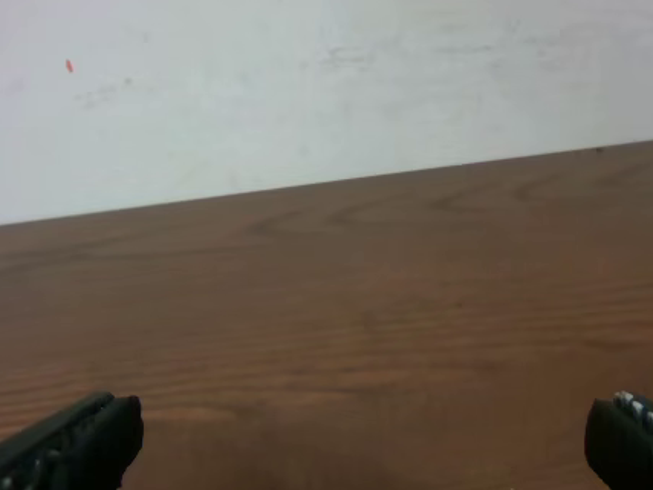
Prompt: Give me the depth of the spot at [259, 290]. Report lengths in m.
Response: 0.438 metres

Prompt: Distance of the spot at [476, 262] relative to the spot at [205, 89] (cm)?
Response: 34.9 centimetres

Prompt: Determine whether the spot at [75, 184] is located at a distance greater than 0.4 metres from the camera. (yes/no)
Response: yes

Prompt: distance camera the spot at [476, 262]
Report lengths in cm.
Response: 43.3 centimetres

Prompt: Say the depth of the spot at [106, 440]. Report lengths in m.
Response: 0.092 metres

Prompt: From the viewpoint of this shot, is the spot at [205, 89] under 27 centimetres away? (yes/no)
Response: no

